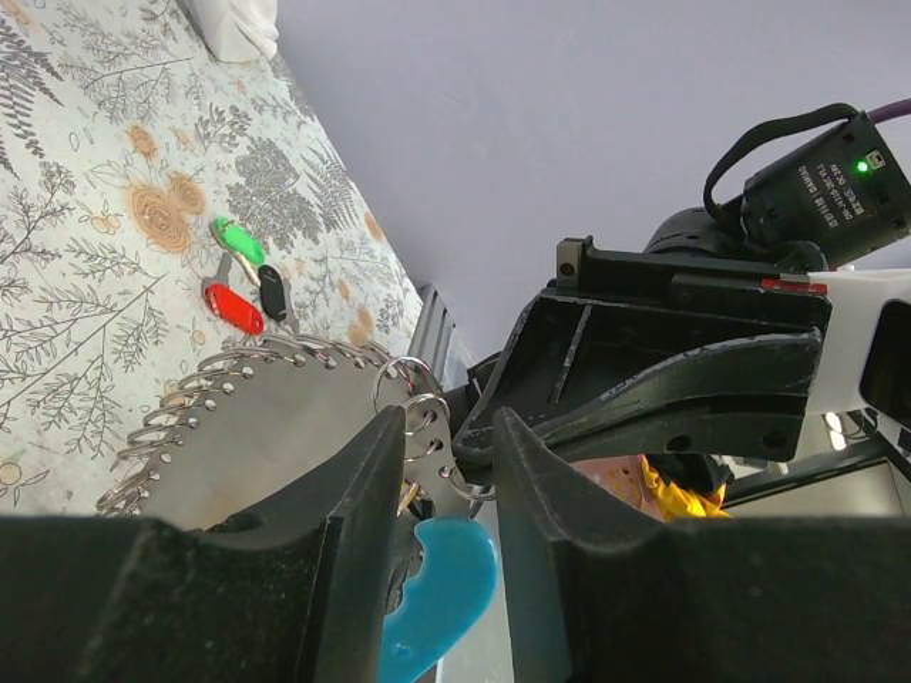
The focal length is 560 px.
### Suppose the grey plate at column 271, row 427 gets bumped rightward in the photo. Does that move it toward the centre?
yes

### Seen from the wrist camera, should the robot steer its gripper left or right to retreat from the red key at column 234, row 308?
right

